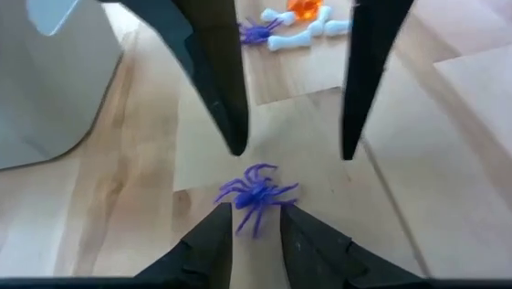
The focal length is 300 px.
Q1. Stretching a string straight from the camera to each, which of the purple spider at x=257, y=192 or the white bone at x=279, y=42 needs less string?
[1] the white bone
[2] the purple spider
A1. [2] the purple spider

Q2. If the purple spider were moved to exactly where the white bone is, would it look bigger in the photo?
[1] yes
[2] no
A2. [2] no

